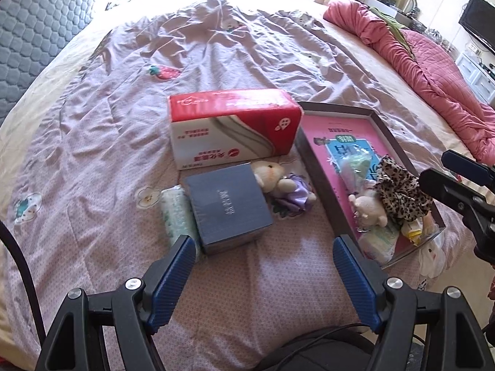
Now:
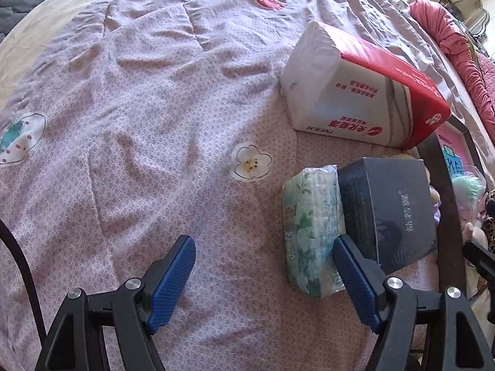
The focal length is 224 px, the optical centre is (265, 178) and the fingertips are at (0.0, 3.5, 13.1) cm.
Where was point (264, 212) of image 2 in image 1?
[157, 223]
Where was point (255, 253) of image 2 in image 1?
[151, 246]
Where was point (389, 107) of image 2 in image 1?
[228, 134]
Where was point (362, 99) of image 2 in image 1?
[202, 138]
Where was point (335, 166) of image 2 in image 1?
[179, 185]
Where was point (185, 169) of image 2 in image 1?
[113, 208]
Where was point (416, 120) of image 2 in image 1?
[264, 132]
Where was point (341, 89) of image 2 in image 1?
[182, 139]
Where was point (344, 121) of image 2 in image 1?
[202, 155]
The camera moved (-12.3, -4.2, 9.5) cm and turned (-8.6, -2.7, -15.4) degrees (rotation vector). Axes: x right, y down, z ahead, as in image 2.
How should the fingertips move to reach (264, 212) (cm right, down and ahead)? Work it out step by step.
In image 1: (157, 223)
Lens distortion: too large to triangulate
Estimated depth ~ 15.6 cm
Right of the camera = (x - centre x) * depth / focal length = (264 - 265) * 15.6 / 224 = -0.1 cm
Down from the camera = (y - centre y) * depth / focal length = (212 - 178) * 15.6 / 224 = 2.4 cm
Offset = (right, down, depth) - fingertips = (-0.1, 2.4, 15.6) - (0.0, 3.5, 13.1) = (-0.1, -1.1, 2.5) cm
Between the fingers? no
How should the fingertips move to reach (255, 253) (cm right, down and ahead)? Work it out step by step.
In image 1: (151, 246)
Lens distortion: too large to triangulate
Estimated depth ~ 14.3 cm
Right of the camera ~ -0.7 cm
Down from the camera ~ 5.0 cm
Offset = (right, down, depth) - fingertips = (-0.7, 5.0, 14.3) - (0.0, 3.5, 13.1) = (-0.7, 1.5, 1.2) cm
Between the fingers? maybe
